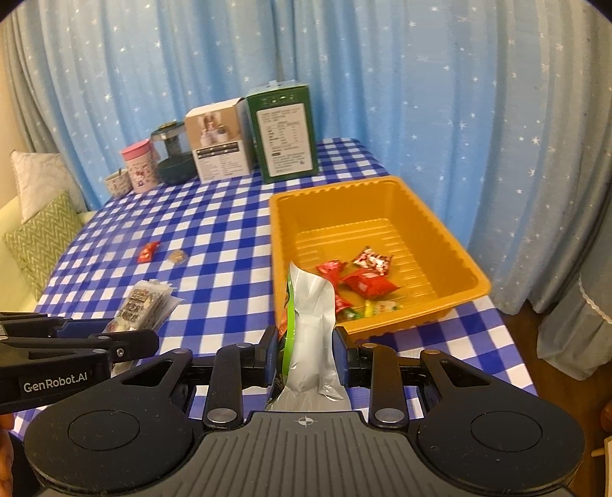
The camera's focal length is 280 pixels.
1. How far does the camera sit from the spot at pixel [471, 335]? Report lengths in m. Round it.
0.28m
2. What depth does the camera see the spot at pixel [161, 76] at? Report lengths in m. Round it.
0.75m
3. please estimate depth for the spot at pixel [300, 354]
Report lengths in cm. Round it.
13cm
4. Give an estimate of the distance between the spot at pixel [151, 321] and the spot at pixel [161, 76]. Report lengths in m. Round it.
0.99m
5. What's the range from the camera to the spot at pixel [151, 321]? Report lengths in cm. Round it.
17cm
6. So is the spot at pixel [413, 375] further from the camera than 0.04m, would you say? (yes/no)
yes
